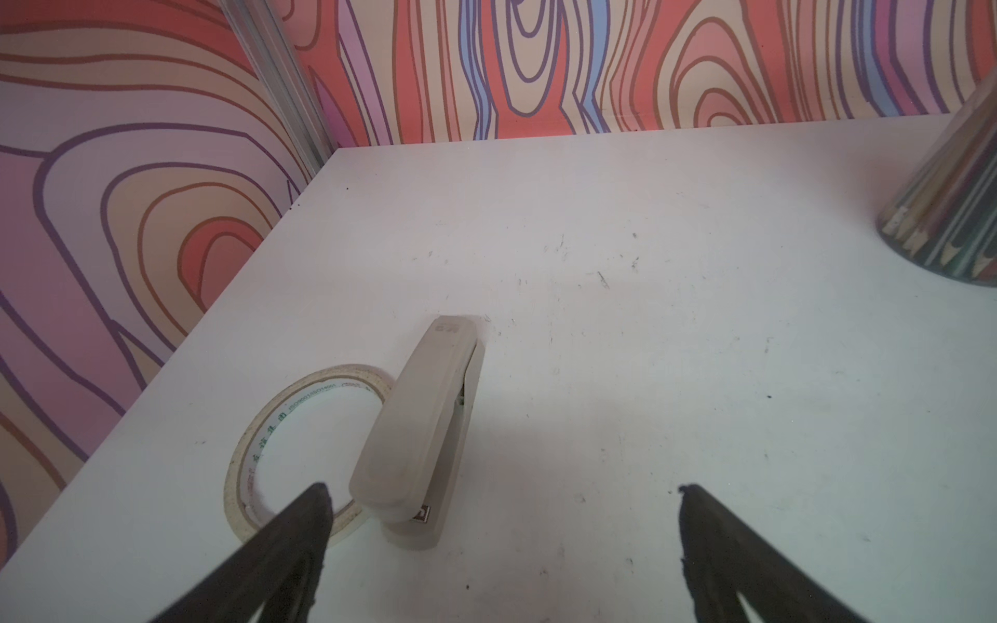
Side offset from my fingertips to the tape roll at [301, 443]? No need to be exact.
Answer:
0.11m to the left.
Going 0.09m along the direction the fingers point: short of the beige stapler at [421, 421] still?
Answer:
Nope.
hand lined up w/ the beige stapler at [421, 421] to within 0.02m?
Answer:
Nope.
